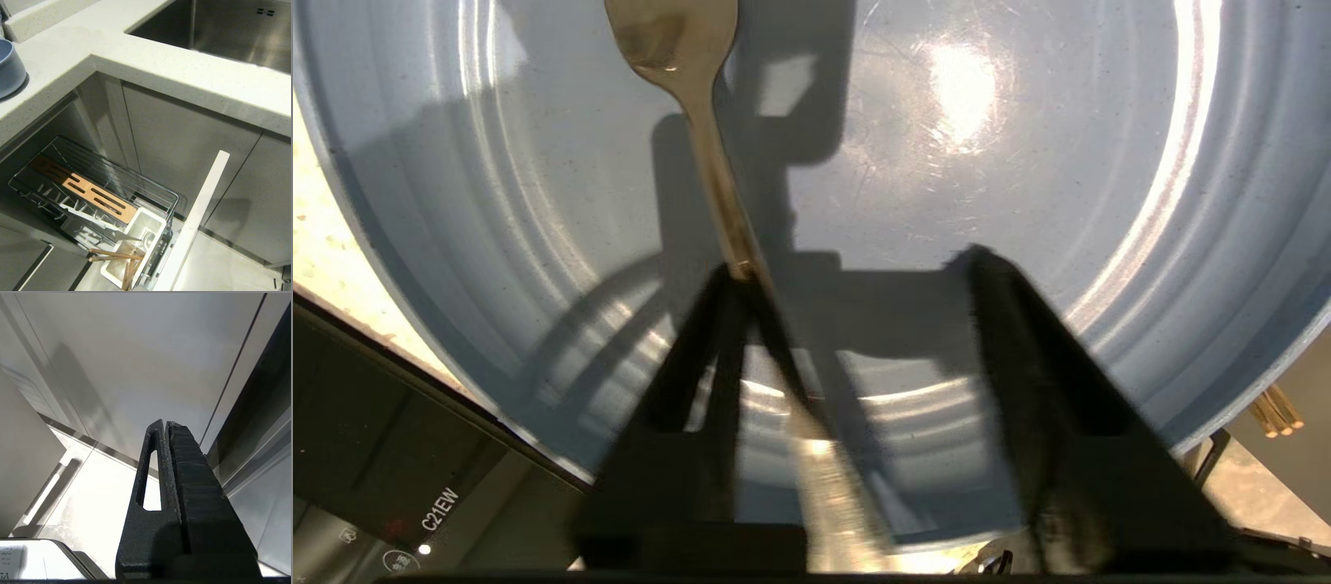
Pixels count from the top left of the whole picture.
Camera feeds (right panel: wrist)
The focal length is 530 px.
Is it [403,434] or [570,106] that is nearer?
[570,106]

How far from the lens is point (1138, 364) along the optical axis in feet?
0.42

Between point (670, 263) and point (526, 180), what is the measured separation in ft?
0.12

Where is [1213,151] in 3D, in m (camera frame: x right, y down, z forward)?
(0.085, -0.032, 0.111)

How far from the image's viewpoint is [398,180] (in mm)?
112

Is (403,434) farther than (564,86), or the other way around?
(403,434)

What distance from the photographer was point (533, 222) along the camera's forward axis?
0.12m

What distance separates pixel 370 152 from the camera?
0.11 m

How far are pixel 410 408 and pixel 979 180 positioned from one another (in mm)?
172

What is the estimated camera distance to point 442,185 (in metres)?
0.12

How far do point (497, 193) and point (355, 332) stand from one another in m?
0.07

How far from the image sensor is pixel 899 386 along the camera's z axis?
0.459 ft

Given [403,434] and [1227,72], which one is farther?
[403,434]

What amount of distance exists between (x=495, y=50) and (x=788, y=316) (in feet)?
0.28

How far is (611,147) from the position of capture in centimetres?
11.9

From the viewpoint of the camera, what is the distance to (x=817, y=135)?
11.6 centimetres

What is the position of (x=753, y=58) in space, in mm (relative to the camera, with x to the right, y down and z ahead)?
(-12, -50, 110)
